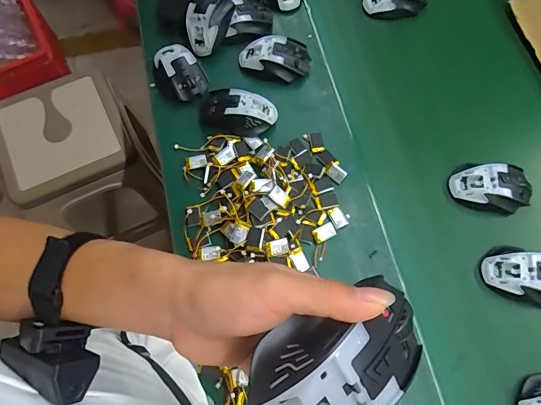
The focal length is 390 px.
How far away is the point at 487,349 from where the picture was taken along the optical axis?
1.716 ft

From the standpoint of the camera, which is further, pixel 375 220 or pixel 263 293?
pixel 375 220

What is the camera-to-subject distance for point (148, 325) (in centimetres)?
23.6

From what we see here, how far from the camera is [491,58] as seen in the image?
68.7 centimetres

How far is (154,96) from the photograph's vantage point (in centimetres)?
67.4

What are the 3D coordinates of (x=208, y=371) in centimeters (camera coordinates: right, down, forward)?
(-7.9, 21.6, 50.1)

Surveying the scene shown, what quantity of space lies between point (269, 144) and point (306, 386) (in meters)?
0.451

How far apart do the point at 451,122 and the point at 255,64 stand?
339 mm

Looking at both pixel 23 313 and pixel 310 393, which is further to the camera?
pixel 23 313

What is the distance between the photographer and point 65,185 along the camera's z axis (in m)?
0.928

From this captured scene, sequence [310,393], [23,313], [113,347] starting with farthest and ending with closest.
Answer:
[113,347] > [23,313] > [310,393]

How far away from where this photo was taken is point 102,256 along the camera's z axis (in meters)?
0.253

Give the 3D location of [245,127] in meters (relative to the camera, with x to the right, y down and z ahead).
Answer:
(-0.039, -0.117, 0.612)

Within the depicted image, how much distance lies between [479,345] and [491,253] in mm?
131

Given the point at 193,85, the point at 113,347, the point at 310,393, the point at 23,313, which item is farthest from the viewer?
the point at 193,85

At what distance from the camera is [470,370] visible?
1.693ft

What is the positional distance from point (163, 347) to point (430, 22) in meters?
0.694

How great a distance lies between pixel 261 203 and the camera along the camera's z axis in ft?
1.766

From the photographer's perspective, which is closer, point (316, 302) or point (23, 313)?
point (316, 302)

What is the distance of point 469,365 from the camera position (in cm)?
51.8

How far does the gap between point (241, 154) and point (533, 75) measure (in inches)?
20.76

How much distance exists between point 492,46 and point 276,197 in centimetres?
48.8

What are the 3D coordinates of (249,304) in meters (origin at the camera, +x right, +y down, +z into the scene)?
(-0.011, 0.052, 0.201)
